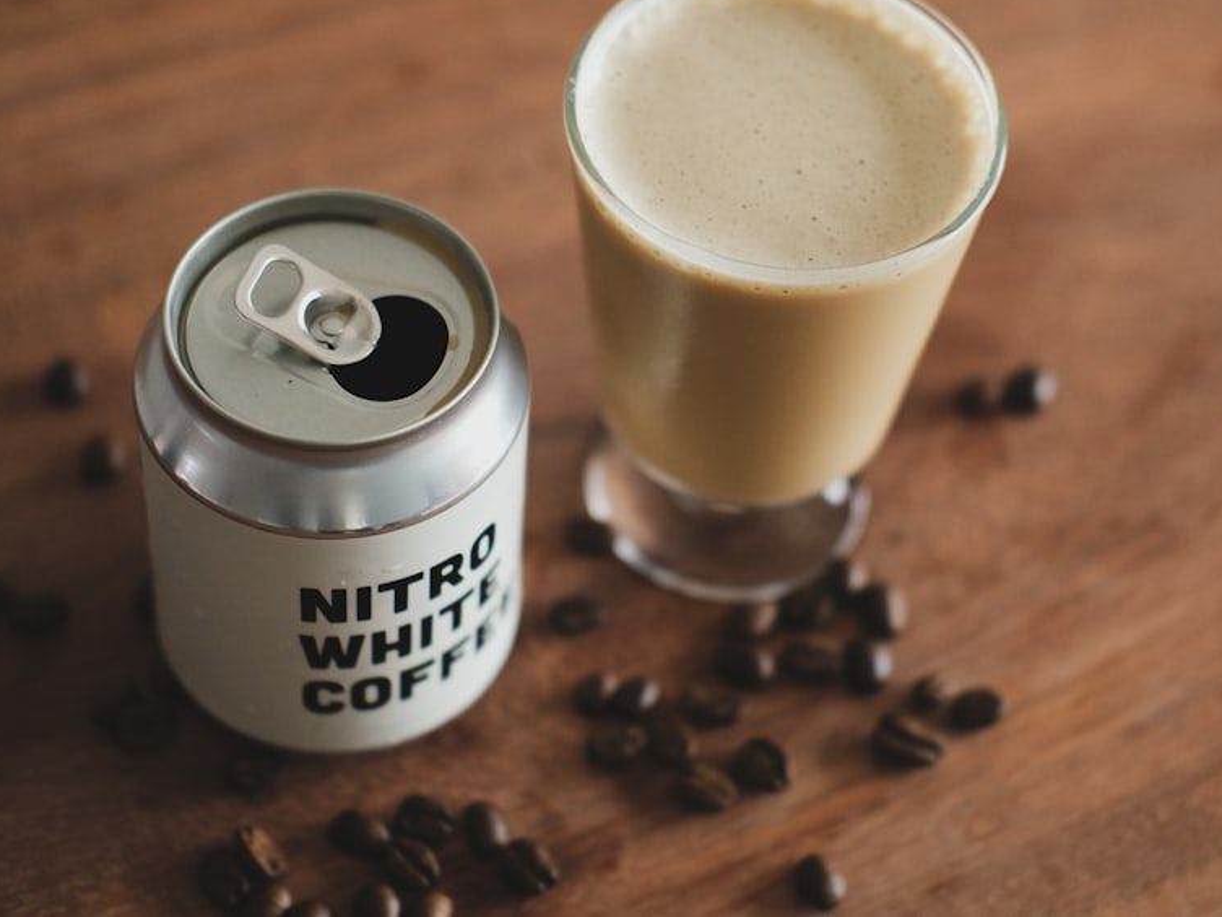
Which is nearest the camera out of the surface at (182, 166) and the drinking glass at (764, 256)? Answer: the drinking glass at (764, 256)
Distance between the coffee can at (333, 469) and the foam on drink at (785, 117) please
Roughly is fine. Spell it out. Answer: eleven centimetres
From the camera, how far is the coffee can at (333, 469)? Roughly is fine. Spell it out. Answer: forty-two centimetres
Which is nearer in depth, the white can label at (338, 615) or the surface at (1213, 208)? Answer: the white can label at (338, 615)
Let me know the depth of the glass rim at (764, 269). Roughly is fine. Spell it out. Answer: forty-four centimetres
Out of the surface at (101, 621) and the surface at (1143, 108), which one is the farther away? Answer: the surface at (1143, 108)
Is the foam on drink at (785, 117) out past 20 centimetres from the camera? Answer: yes
Please compute the straight-line distance between the drinking glass at (764, 256) and the white can label at (338, 615). Roughly is fine. Spell it out. Answer: ten centimetres
